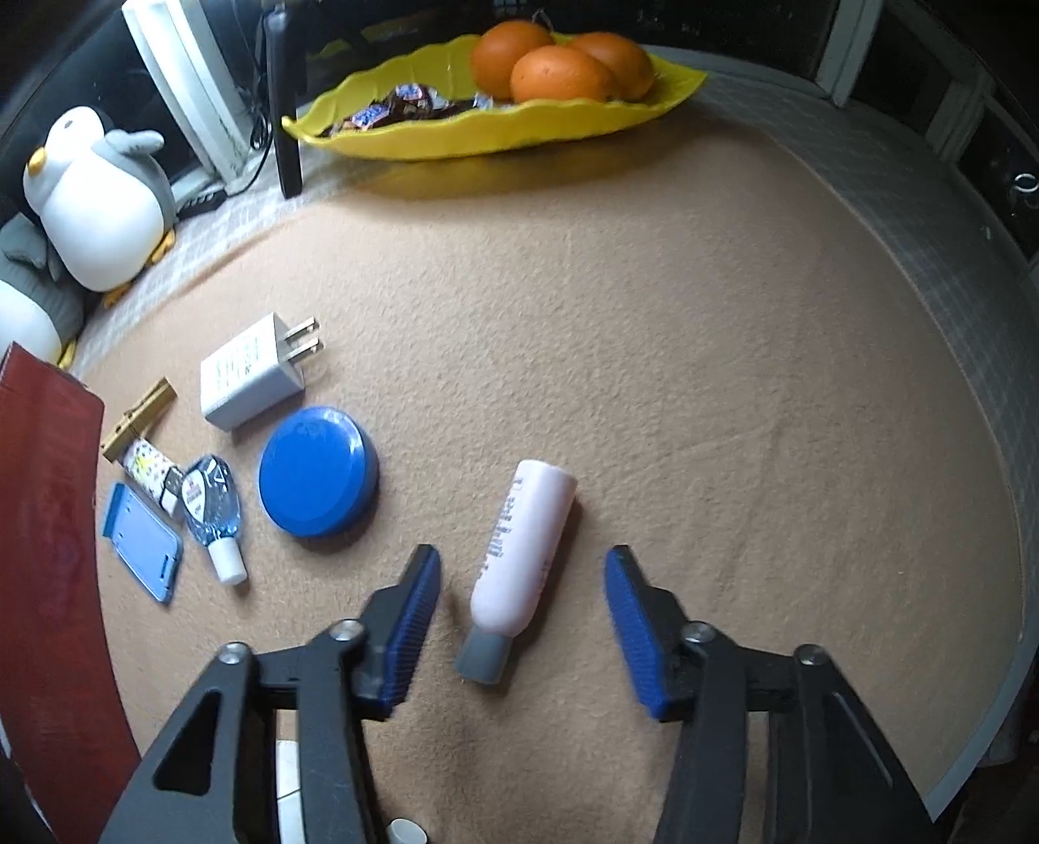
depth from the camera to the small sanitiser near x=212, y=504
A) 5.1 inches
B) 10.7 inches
A)
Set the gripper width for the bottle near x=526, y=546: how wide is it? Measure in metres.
0.020 metres
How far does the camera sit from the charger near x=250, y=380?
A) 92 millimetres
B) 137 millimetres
B)
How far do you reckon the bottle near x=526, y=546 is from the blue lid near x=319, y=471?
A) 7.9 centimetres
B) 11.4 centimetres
A)
